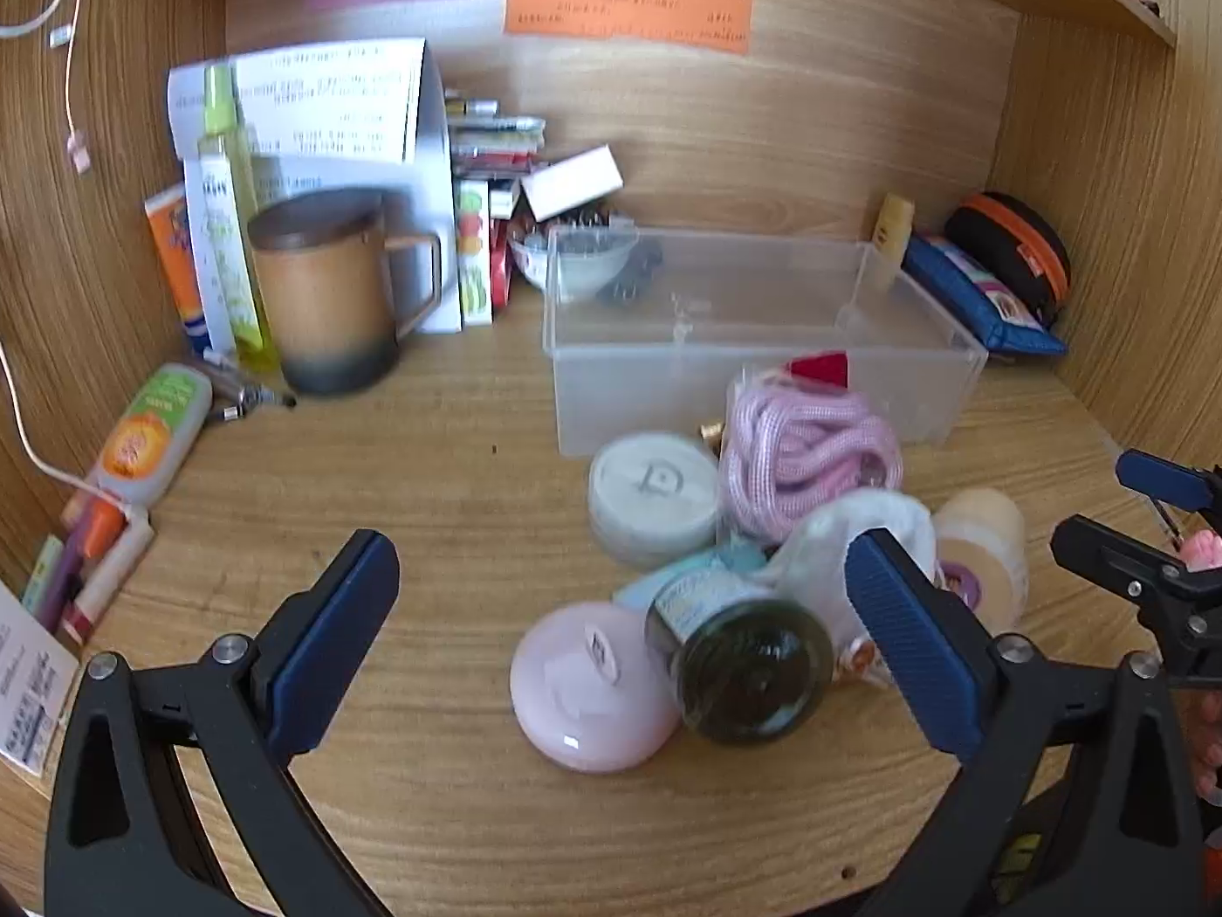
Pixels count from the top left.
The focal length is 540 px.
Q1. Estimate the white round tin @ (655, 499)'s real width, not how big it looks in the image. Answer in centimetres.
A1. 6

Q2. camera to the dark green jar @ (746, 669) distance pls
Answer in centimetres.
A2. 11

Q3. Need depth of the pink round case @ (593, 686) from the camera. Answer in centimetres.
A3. 15

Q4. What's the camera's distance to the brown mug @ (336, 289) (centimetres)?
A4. 27

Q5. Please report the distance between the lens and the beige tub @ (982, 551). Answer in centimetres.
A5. 17

